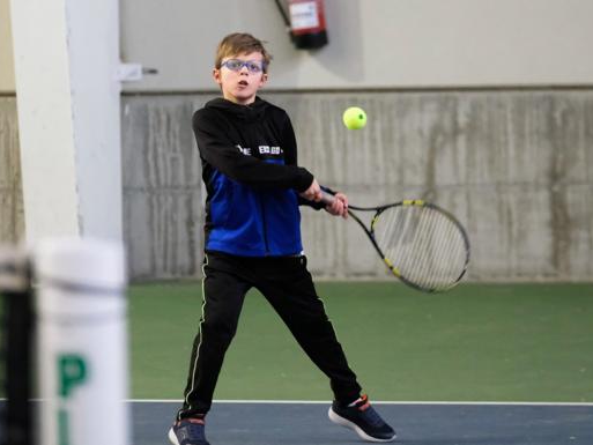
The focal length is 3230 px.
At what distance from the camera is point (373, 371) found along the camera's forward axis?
15.1 metres

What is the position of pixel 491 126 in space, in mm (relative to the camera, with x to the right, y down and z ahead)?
(1372, -674, 22701)

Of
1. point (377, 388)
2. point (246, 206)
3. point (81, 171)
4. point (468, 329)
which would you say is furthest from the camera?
point (81, 171)

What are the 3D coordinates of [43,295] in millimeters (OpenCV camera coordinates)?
(-388, 112, 4952)

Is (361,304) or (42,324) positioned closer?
(42,324)

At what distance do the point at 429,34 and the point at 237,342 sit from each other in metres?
5.83

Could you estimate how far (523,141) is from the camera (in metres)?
22.7

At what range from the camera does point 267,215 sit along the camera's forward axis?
428 inches

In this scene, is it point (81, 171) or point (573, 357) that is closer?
point (573, 357)

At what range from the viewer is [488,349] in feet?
53.9

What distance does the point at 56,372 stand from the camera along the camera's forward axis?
16.1 feet

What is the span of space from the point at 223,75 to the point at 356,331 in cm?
705

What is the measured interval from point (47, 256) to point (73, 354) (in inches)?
6.1

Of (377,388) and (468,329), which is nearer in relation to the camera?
(377,388)

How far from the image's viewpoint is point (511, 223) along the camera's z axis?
2278 centimetres

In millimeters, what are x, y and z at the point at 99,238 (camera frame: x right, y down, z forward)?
(-1342, 111, 22078)

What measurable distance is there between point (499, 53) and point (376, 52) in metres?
0.87

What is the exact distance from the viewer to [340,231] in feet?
75.6

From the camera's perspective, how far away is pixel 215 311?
1078 centimetres

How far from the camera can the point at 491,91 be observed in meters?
22.6

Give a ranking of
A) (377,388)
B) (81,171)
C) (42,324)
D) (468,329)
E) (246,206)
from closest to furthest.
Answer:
(42,324) → (246,206) → (377,388) → (468,329) → (81,171)

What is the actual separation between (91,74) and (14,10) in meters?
0.69

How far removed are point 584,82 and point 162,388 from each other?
8.91 meters
